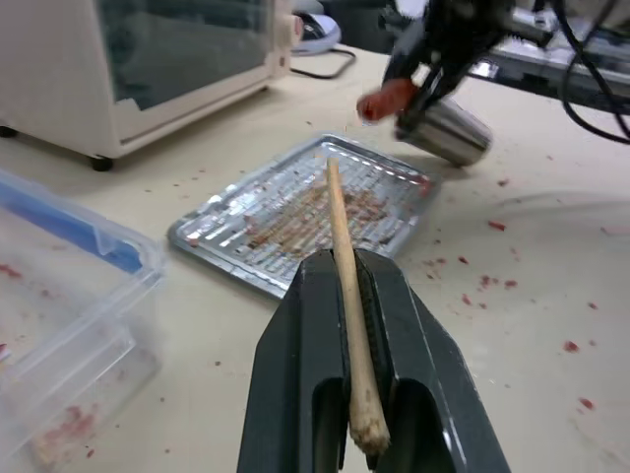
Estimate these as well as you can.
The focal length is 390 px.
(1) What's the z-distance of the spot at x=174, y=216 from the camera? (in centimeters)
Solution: 29.4cm
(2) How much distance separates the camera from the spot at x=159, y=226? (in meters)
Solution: 0.282m
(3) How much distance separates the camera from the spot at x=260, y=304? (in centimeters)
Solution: 23.4cm
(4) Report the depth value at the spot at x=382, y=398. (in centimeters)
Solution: 6.2cm
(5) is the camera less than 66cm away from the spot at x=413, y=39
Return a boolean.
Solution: true
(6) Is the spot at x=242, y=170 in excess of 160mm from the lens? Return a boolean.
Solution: true
